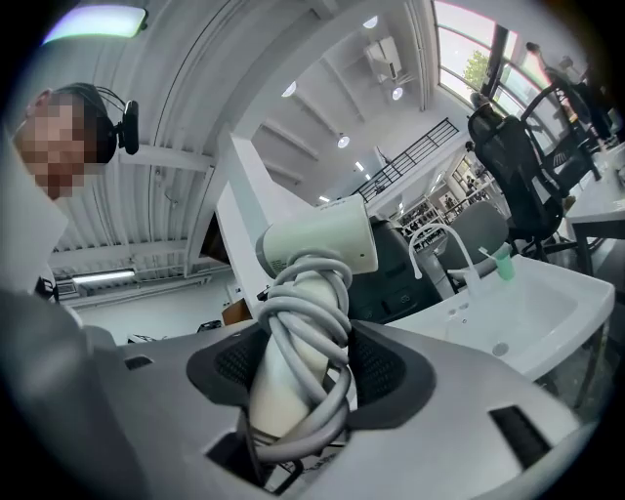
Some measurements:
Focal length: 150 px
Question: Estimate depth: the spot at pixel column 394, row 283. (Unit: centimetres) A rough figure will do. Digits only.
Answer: 73

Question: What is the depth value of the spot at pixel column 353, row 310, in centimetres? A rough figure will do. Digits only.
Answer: 86

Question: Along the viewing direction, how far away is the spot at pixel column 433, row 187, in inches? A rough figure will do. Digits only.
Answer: 203

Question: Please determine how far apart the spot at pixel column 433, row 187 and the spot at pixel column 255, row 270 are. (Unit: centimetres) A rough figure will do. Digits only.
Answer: 759

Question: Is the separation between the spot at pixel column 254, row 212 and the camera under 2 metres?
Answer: Yep

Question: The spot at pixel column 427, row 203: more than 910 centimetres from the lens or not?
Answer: Nope

